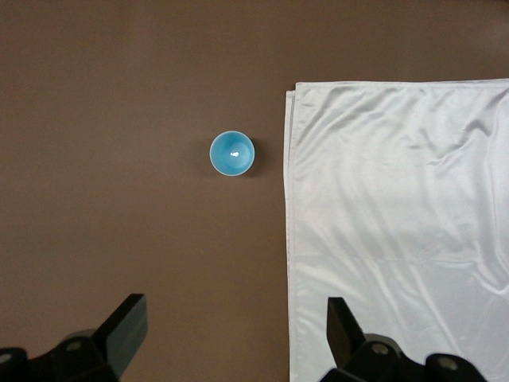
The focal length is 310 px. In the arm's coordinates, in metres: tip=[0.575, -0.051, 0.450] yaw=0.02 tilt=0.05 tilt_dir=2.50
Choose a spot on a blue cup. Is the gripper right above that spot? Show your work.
Blue cup: at (232, 150)
Where the gripper would land: (261, 212)
Offset right in the image ≈ -0.052 m
Offset up in the image ≈ 0.121 m
Image right, in the arm's axes = (cos(yaw), sin(yaw)) = (cos(0.02), sin(0.02)) = (1.000, 0.020)
Image up, in the arm's axes = (-sin(yaw), cos(yaw)) = (-0.020, 1.000)
Move = offset right * image right + offset up * image up = -0.052 * (1.000, 0.020) + 0.121 * (-0.020, 1.000) = (-0.054, 0.120) m
Target = tip + move = (0.575, -0.051) + (-0.054, 0.120) = (0.521, 0.069) m
Length of the move = sqrt((-0.054)^2 + 0.120^2) = 0.132 m
Lined up (within 0.02 m)? 0.132 >= 0.02, so no
